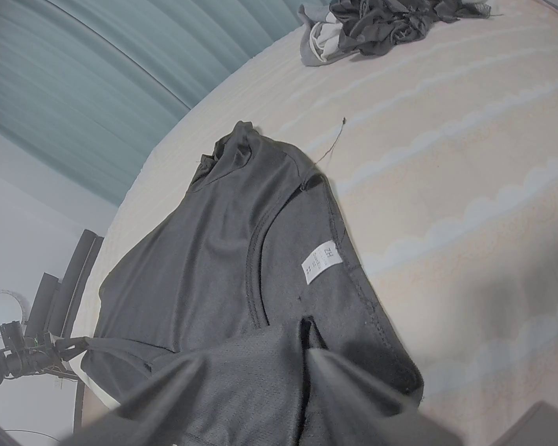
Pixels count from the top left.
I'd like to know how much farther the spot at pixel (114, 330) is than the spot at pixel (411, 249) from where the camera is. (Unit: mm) 153mm
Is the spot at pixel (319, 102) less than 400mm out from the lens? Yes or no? yes
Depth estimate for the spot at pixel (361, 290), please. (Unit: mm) 120mm
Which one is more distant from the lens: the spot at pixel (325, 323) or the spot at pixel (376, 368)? the spot at pixel (325, 323)
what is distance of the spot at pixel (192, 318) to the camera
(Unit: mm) 183mm
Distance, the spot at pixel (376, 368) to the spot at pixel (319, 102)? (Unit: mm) 306mm
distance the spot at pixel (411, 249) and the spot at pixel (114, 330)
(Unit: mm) 455mm
